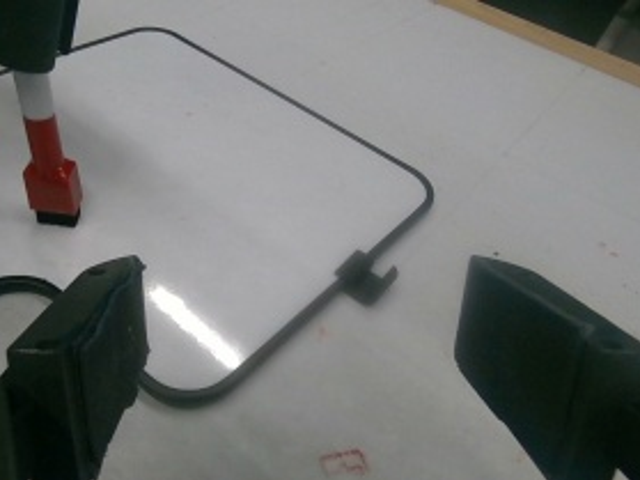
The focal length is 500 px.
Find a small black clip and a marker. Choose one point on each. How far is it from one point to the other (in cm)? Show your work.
Small black clip: pixel (365, 285), depth ≈ 18.8 cm
Marker: pixel (51, 182), depth ≈ 17.5 cm
Offset across the image ≈ 11.9 cm
Depth offset = 18.8 − 17.5 = 1.3 cm
Straight-line distance = √(offset across the image² + depth offset²) = √(11.9² + 1.3²) = 12.0 cm
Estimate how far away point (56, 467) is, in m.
0.07
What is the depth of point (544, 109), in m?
0.30
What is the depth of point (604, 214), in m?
0.24
